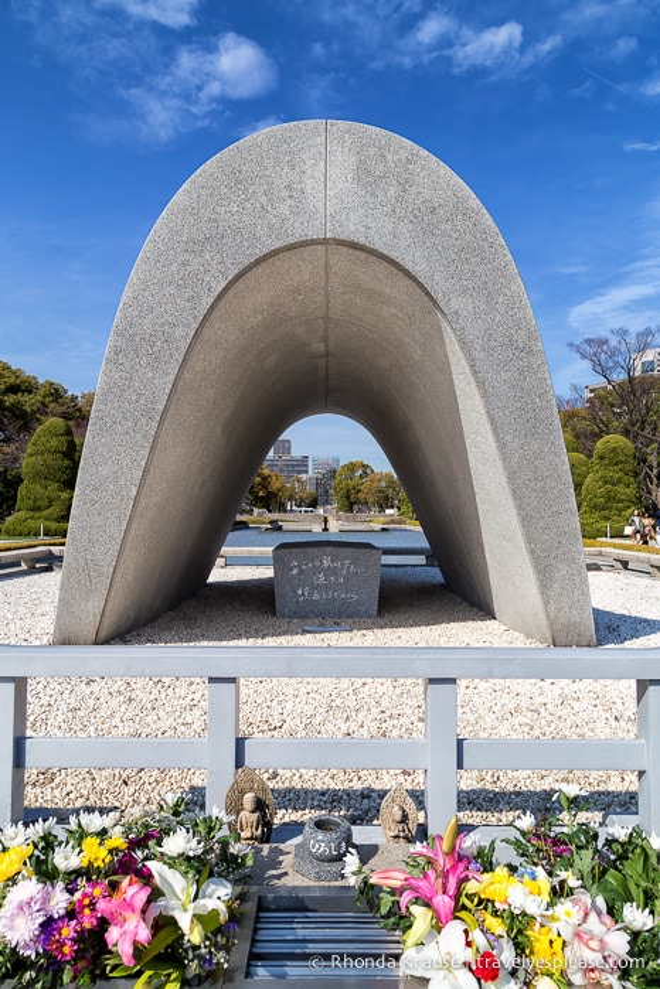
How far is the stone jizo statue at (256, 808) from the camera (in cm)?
236.9
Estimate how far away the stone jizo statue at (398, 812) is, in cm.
240.4
